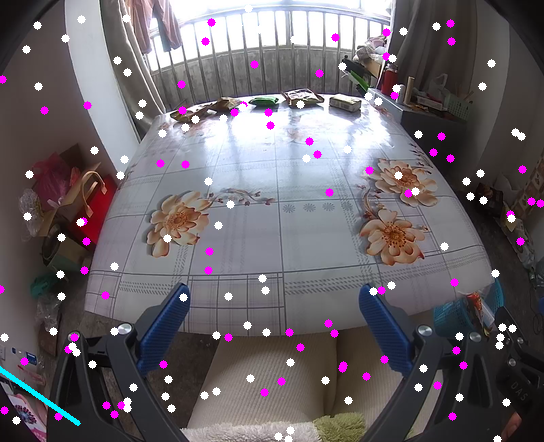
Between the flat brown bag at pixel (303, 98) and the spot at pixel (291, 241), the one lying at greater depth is the flat brown bag at pixel (303, 98).
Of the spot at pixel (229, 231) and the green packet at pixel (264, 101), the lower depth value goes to the spot at pixel (229, 231).
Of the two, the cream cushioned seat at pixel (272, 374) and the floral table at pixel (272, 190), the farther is the floral table.
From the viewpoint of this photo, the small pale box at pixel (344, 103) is 0.45 metres away.
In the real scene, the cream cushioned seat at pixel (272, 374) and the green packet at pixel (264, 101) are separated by 0.57 metres, point to point.
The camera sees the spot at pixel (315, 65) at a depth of 1.56 metres.
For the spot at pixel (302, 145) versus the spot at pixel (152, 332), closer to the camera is the spot at pixel (152, 332).
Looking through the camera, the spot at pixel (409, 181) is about 0.28 metres away.
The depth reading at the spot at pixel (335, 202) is 0.26 metres.
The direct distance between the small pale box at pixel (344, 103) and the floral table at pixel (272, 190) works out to 0.37 metres.
